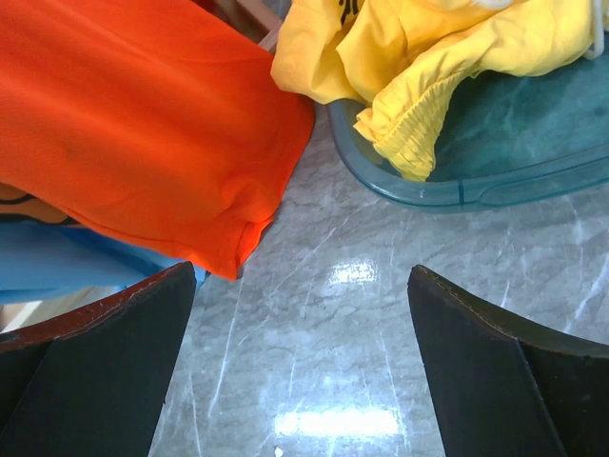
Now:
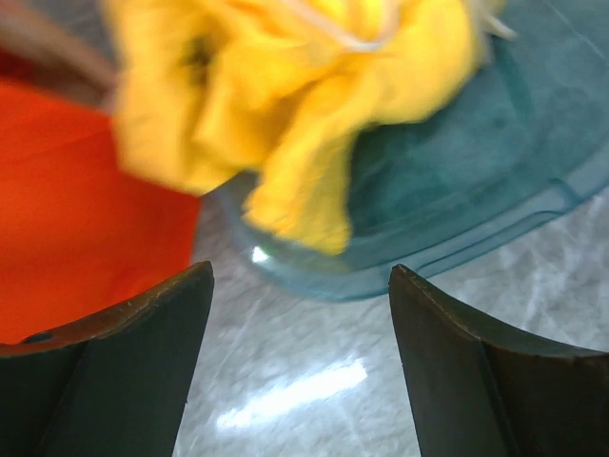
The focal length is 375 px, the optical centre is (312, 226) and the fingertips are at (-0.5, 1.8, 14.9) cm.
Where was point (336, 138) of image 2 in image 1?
[447, 69]
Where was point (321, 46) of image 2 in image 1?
out of view
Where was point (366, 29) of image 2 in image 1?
out of view
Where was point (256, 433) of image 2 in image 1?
[299, 345]
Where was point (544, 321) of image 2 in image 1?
[608, 302]
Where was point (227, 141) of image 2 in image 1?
[357, 62]
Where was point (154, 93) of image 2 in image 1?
[313, 14]
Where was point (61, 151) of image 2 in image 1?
[226, 66]
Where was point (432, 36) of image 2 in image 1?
[550, 9]
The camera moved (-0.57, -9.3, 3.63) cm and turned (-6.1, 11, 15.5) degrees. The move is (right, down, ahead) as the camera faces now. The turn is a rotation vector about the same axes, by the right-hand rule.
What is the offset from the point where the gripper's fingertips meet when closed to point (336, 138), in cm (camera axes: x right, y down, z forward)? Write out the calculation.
Match in image 1: (447, 69)
Lens distortion: small
With the camera's turn undone = (447, 69) rotated by (6.1, -11, -15.5) degrees = (324, 5)
Parallax in y = 5 − 138 = -133 px
Pixels from centre = 5 − 226 = -221 px
Depth = (focal length × move down − pixels from centre × move ahead) ÷ parallax = (375 × (-9.3) − (-221) × 3.63) ÷ (-133) = (-3487.5 − (-802.23)) ÷ (-133) = -2685.27 ÷ (-133) = 20.2 cm
Right of the camera = (x − centre x) × depth ÷ focal length = (336 − 312) × 20.2 ÷ 375 = 1.3 cm
Down from the camera = (y − centre y) × depth ÷ focal length = (138 − 226) × 20.2 ÷ 375 = -4.7 cm
From the fingertips = (right, down, depth) − fingertips = (1.3, -4.7, 20.2) − (-0.5, 1.8, 14.9) = (1.8, -6.5, 5.3) cm
Would the fingertips close on that exact spot? no
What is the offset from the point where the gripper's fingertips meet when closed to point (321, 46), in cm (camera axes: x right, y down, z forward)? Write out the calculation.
Match in image 1: out of view, so can't triangulate
Depth ≈ 19.5 cm
Right of the camera = (x − centre x) × depth ÷ focal length = (321 − 312) × 19.5 ÷ 375 = 0.5 cm
Down from the camera = (y − centre y) × depth ÷ focal length = (46 − 226) × 19.5 ÷ 375 = -9.4 cm
From the fingertips = (right, down, depth) − fingertips = (0.5, -9.4, 19.5) − (-0.5, 1.8, 14.9) = (1.0, -11.2, 4.6) cm
Would the fingertips close on that exact spot? no
